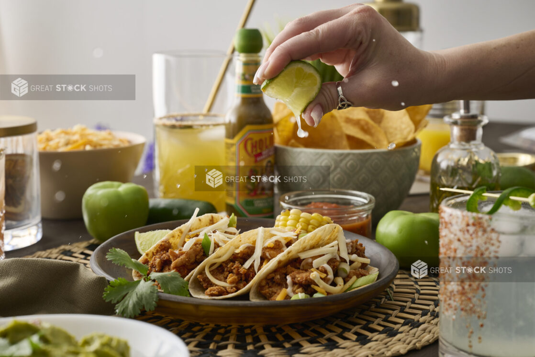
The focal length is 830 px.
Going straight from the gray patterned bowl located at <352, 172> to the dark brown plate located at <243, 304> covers 0.357 m.
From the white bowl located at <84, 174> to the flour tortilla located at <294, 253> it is 0.379 m.
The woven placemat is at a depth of 0.651 m.
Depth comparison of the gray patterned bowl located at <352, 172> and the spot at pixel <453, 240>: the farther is the gray patterned bowl located at <352, 172>.
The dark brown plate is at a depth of 0.631 m.
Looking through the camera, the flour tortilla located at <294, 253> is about 0.708 m away.
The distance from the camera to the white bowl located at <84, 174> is 0.991 m.
